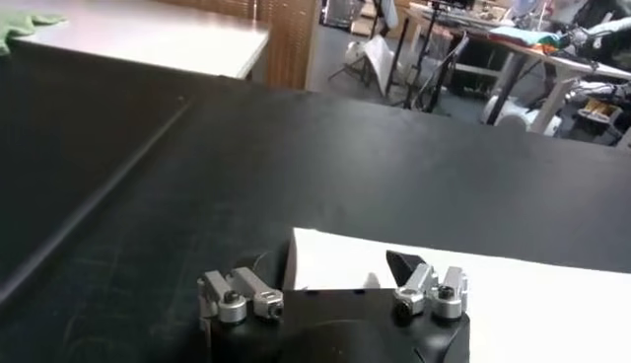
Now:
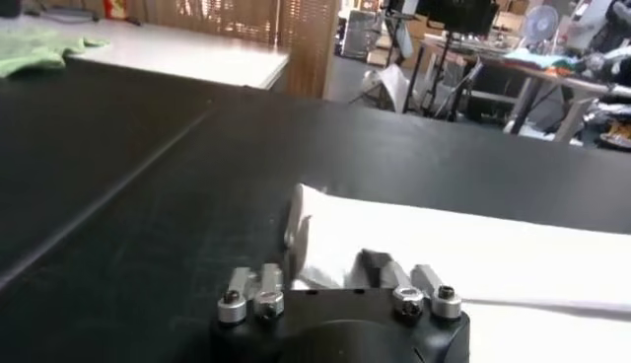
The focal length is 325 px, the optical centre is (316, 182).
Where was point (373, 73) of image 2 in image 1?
[356, 44]
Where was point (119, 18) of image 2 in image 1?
out of view
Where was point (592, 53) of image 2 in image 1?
[576, 28]
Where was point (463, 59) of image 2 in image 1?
[450, 33]
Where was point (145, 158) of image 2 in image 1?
[106, 177]
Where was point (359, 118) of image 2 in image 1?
[345, 114]
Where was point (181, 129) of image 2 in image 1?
[149, 136]
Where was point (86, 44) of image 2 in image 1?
[35, 23]
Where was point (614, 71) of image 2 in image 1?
[596, 46]
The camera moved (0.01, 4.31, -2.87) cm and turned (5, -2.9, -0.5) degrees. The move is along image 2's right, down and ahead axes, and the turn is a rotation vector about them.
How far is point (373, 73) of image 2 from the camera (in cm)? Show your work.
Match in image 1: (356, 44)
Lens distortion: small
Without the rotation = (356, 44) rotated by (-5, 2.9, 0.5) degrees = (372, 76)
Parallax in y = 76 - 73 = 3 px, too small to triangulate
Depth ≈ 390.1 cm
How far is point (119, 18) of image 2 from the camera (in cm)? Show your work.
Match in image 1: out of view, so can't triangulate
Depth ≈ 103.2 cm
